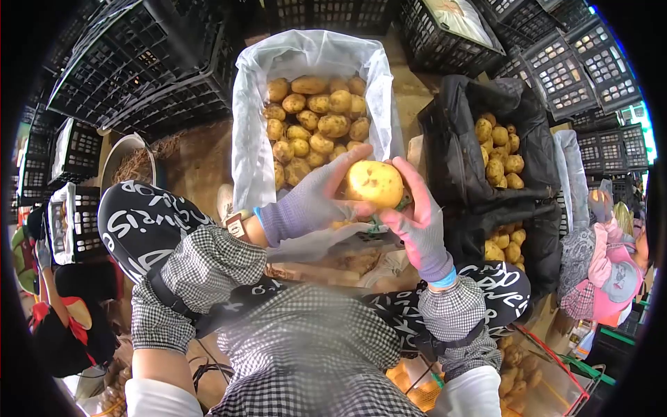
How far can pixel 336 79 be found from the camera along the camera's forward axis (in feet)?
1.738

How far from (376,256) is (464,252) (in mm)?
292

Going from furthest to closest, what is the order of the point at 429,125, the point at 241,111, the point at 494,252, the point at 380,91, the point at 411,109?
1. the point at 411,109
2. the point at 429,125
3. the point at 494,252
4. the point at 380,91
5. the point at 241,111

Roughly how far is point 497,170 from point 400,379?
0.786m

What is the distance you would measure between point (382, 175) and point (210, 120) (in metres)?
0.685

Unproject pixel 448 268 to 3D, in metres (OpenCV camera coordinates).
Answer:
(0.156, 0.079, 0.268)

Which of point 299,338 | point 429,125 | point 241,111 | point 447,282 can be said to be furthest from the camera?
point 429,125

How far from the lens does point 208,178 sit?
659 millimetres

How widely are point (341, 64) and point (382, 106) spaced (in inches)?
7.26

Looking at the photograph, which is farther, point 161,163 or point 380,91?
point 161,163

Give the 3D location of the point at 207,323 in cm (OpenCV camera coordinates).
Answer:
(-19.2, 16.4, 24.2)

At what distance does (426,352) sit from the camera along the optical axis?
0.300 m

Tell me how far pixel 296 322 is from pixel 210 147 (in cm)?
65.9

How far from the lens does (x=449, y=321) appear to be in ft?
0.891

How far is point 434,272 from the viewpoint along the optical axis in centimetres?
26.9

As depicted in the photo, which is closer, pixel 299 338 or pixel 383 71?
pixel 299 338

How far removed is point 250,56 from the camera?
367mm

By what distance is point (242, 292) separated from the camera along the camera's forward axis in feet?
1.097

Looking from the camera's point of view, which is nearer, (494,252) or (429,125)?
(494,252)

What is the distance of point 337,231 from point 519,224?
79.8 cm

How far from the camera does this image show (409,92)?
749 mm

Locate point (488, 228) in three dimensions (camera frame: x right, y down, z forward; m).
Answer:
(0.366, 0.038, 0.425)

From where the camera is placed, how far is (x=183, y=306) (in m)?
0.200
